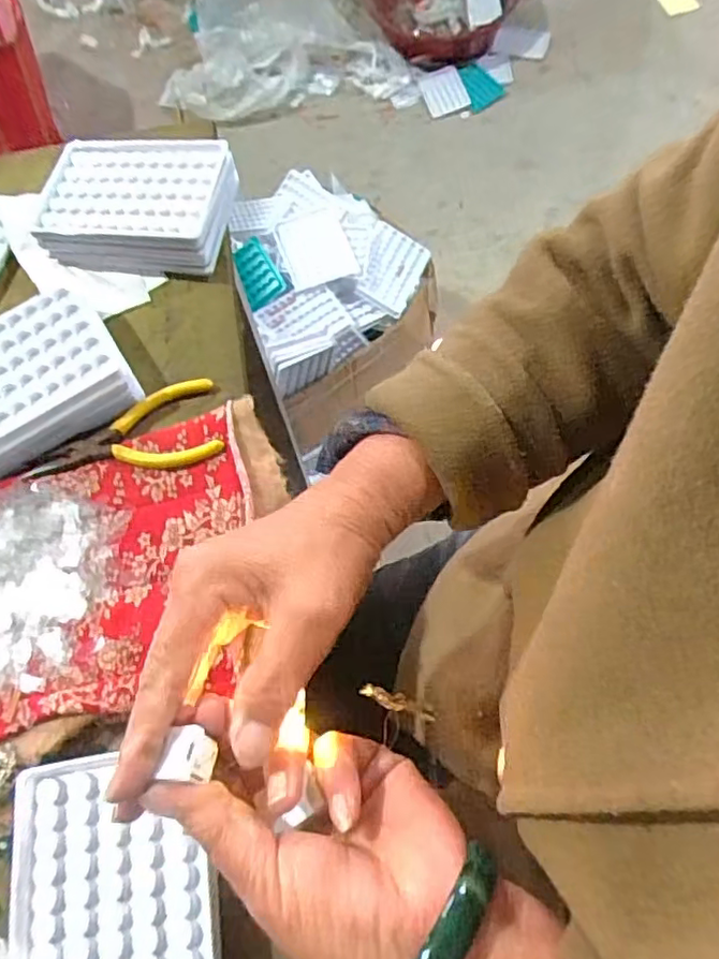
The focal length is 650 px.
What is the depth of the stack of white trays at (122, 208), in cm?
47.5
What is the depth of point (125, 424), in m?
0.40
